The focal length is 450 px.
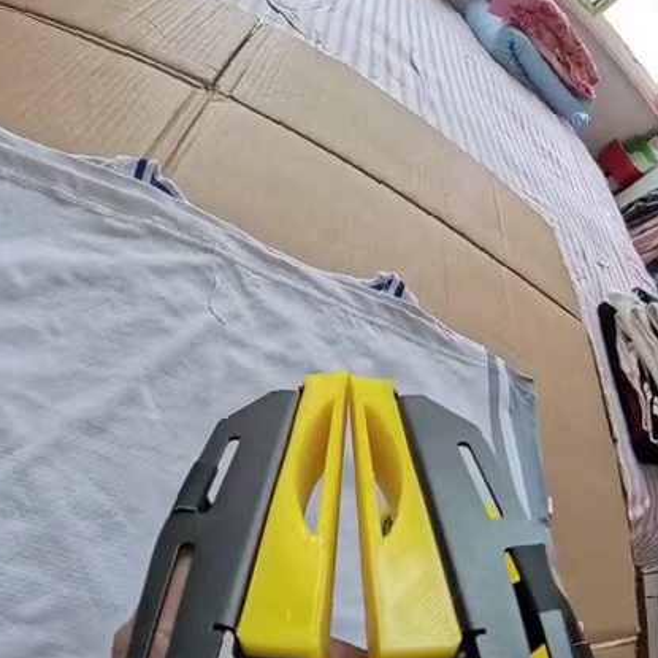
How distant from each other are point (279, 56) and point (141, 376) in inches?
20.24

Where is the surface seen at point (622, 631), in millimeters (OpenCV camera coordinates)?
(346, 344, 374)

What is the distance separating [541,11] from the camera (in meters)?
1.38

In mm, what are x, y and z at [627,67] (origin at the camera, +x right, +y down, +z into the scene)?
(1618, -1489, 1918)

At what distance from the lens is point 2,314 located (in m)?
0.22

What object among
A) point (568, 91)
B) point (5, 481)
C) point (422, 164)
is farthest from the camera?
point (568, 91)

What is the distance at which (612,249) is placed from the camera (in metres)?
1.12

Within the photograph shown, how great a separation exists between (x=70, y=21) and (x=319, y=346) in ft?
1.51

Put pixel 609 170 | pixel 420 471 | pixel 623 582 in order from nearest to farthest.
pixel 420 471 → pixel 623 582 → pixel 609 170

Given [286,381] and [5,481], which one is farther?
[286,381]

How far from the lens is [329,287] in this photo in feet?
1.21

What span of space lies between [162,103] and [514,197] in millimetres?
646

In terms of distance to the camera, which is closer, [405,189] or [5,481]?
[5,481]

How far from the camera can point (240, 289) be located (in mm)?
320

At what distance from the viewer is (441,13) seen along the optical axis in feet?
4.79

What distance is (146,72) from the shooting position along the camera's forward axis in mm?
404

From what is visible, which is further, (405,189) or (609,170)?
(609,170)

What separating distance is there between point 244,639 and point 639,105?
9.768 ft

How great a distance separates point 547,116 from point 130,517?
1.86 m

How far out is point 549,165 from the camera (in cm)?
117.6

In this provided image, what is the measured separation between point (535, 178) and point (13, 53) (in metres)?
1.06

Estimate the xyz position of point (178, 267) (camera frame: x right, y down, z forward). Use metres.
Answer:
(-0.103, -0.044, 0.298)

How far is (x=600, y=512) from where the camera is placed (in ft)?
1.47
